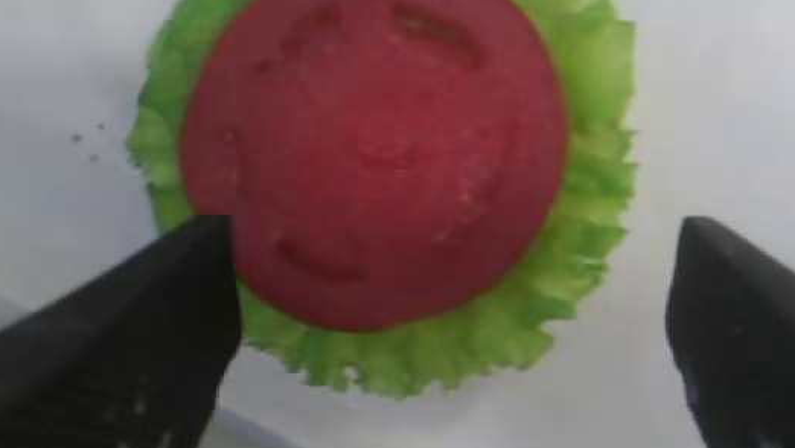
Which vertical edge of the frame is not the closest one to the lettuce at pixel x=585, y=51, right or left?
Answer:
left
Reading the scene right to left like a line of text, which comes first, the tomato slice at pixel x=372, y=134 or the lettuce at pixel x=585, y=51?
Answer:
the lettuce
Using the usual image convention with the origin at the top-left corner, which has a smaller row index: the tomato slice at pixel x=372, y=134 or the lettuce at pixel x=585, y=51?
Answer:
the lettuce
